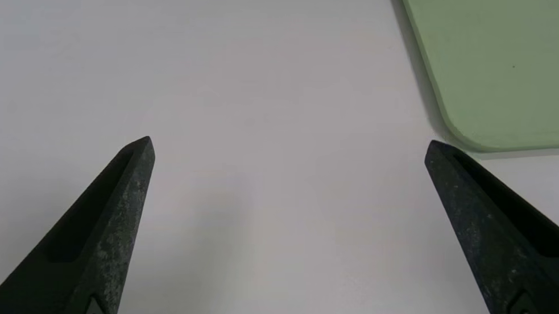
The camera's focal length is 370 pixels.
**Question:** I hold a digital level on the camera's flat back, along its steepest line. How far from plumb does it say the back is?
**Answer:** Approx. 64°.

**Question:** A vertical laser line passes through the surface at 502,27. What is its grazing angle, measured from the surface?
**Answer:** Approx. 89°.

